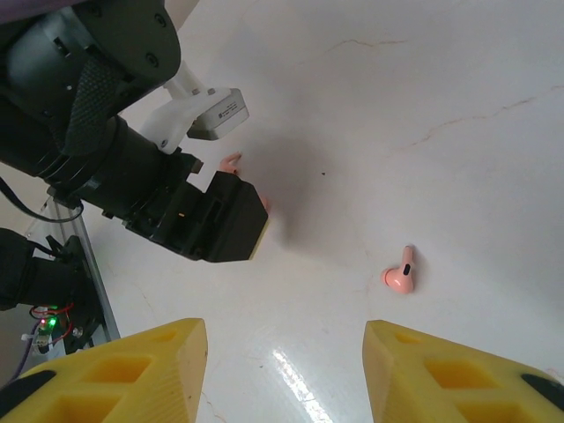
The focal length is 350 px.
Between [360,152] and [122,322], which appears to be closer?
[360,152]

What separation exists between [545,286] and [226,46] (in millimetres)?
474

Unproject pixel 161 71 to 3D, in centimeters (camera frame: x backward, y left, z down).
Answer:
(-16.9, 5.8, -6.8)

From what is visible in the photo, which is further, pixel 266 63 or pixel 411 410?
pixel 266 63

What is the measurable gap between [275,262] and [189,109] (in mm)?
143

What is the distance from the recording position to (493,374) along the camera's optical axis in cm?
6.3

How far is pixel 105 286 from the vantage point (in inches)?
18.00

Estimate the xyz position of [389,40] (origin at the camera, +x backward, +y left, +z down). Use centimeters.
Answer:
(-31.7, -10.2, -15.7)

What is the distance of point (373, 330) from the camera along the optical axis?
0.277ft

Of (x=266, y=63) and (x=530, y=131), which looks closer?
(x=530, y=131)

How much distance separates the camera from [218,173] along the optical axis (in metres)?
0.239

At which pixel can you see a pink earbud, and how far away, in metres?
[231,162], 0.389 metres

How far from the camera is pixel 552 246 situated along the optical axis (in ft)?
0.625

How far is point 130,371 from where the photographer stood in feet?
0.232

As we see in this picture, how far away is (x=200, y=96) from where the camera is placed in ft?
0.844

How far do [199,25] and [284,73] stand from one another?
0.286 meters

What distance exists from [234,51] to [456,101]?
1.072 ft

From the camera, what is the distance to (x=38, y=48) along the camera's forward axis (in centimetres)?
14.9
